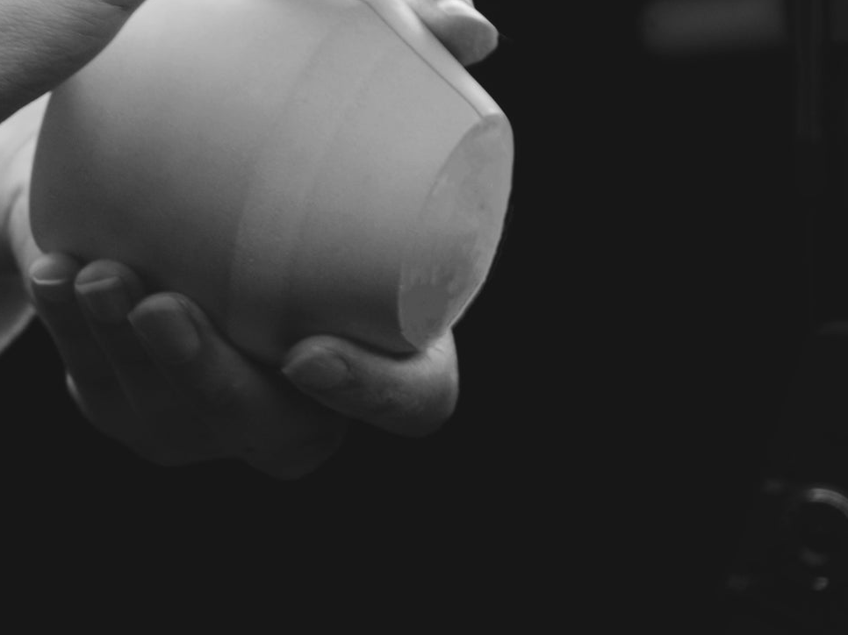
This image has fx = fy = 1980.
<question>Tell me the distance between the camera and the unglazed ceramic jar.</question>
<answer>around 44.8cm</answer>
